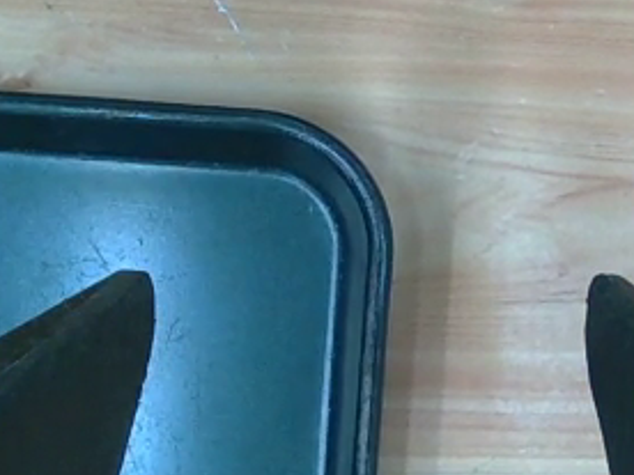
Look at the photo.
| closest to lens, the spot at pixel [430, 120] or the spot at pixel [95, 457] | the spot at pixel [95, 457] |
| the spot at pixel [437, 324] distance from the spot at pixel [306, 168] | 6 centimeters |
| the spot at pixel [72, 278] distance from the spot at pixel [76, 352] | 16 centimeters |
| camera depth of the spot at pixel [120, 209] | 27 centimeters |
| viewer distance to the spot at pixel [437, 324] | 27 centimeters |
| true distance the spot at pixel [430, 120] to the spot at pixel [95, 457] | 16 centimeters |
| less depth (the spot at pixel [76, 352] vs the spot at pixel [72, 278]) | the spot at pixel [76, 352] |
